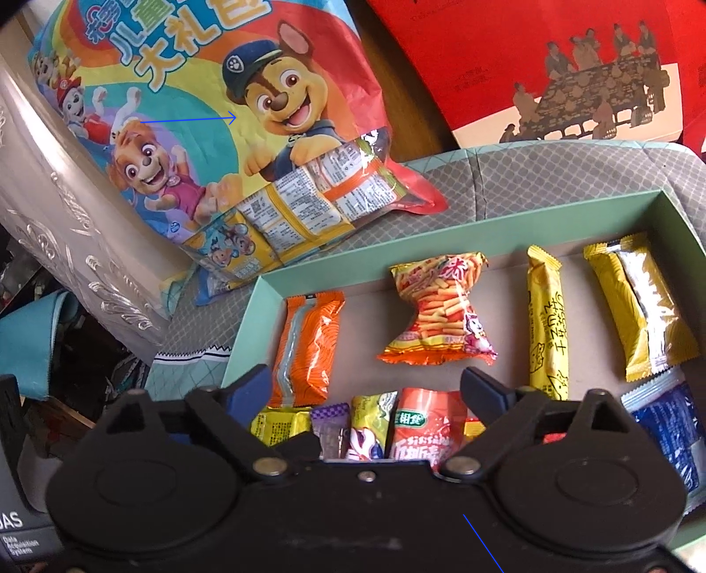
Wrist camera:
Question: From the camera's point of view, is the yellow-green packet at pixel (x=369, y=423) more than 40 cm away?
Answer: no

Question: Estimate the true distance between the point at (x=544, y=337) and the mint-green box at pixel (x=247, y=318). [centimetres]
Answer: approximately 25.0 cm

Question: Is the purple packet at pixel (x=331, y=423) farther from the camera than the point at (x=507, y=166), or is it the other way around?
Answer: the point at (x=507, y=166)

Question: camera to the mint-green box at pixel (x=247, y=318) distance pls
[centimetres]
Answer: approximately 29.4 cm

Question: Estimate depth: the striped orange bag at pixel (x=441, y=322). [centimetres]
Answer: approximately 21.4 cm

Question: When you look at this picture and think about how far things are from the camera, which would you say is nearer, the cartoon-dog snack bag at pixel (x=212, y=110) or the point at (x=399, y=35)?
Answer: the point at (x=399, y=35)

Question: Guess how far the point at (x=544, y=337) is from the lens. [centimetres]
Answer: approximately 19.2 cm

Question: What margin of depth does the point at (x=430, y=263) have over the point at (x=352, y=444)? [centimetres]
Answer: approximately 4.2 cm

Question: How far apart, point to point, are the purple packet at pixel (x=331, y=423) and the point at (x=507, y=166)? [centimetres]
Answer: approximately 32.2 cm

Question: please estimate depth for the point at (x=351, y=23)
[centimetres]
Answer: approximately 24.4 cm

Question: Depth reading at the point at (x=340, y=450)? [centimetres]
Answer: approximately 21.4 cm

